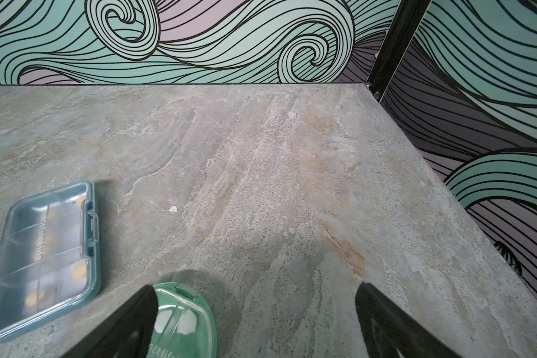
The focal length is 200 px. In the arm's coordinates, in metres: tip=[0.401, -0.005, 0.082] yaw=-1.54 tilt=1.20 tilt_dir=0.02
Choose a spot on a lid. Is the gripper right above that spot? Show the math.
Lid: at (46, 278)
Spot straight below the gripper: (246, 326)
Gap right in the image ≈ -0.164 m
Gap up in the image ≈ 0.027 m
Image right, in the arm's axes = (cos(yaw), sin(yaw)) = (cos(-1.54), sin(-1.54)) = (0.031, -1.000)
Image up, in the arm's axes = (-sin(yaw), cos(yaw)) = (1.000, 0.031)
Move = gap right * image right + gap up * image up = -0.164 * (0.031, -1.000) + 0.027 * (1.000, 0.031) = (0.022, 0.165) m
Target = tip + move = (0.401, -0.005) + (0.022, 0.165) = (0.423, 0.160) m
Distance to move = sqrt(0.022^2 + 0.165^2) = 0.166 m
Lined up (within 0.02 m)? 0.166 >= 0.02, so no
